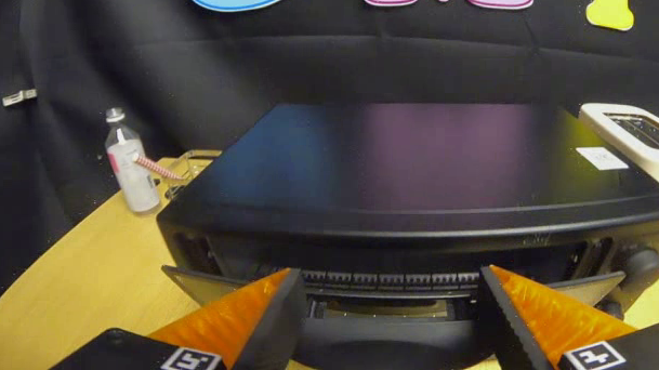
If I drew a straight line from the spot at 430,75 to the spot at 611,100, how long would it be (m)?

0.475m

Is the spot at 215,144 farther from the camera than the small plastic bottle, or is it the other way around?

The spot at 215,144

